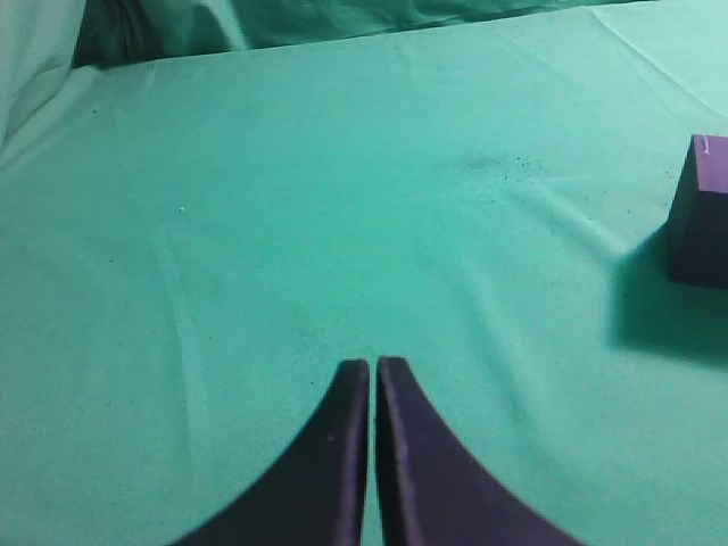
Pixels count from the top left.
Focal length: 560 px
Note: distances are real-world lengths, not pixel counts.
1. I'd like to know the distance between the point at (625,239) and the point at (118,215). Roughly is fine. Write numbers in words.
Thirty-five centimetres
2. What's the difference between how far the point at (238,35) is and how far the point at (720,172) is from the camera? Roughly is fine. Write numbers in words.
Thirty-six centimetres
3. Is the point at (494,251) nearer the camera than the point at (216,458) is? Return a boolean.
False
4. I want to know how far the point at (33,263) is from the point at (720,172). Roughly is fine. Write numbers in words.
Forty-two centimetres
5. Taking 20 centimetres as the threshold, is the point at (33,263) beyond it from the camera? Return a boolean.
True
6. Of the point at (118,215) and the point at (625,239), which sits deeper in the scene?
The point at (118,215)
7. What distance separates the point at (494,251) from the point at (216,458)? Roughly is fine. Write numbers in words.
Twenty centimetres
